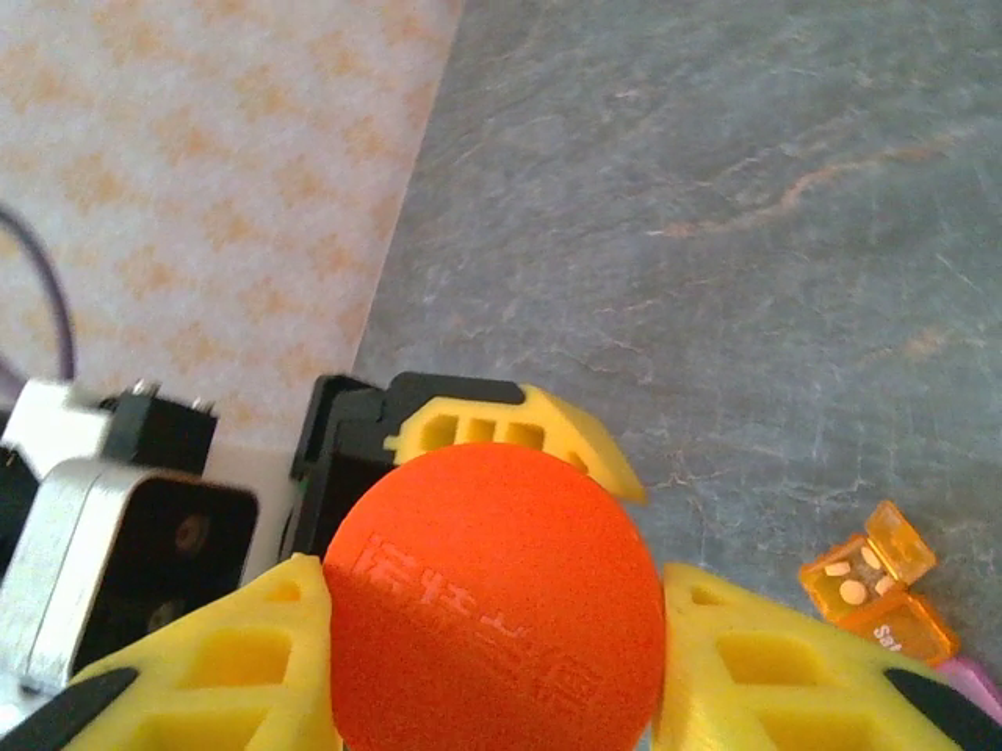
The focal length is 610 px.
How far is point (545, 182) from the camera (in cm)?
51.5
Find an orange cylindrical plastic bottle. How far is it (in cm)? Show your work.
Location: (498, 617)
Edges: (332, 597), (661, 597)
Apparent size = 661 − 332 = 329 px
Physical size ≈ 4.3 cm
Depth = focal length × physical size / apparent size = 610 × 4.3 / 329 = 8.0 cm
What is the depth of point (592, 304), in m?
0.45
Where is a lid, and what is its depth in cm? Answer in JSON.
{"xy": [905, 556], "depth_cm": 24.9}
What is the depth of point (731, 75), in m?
0.39
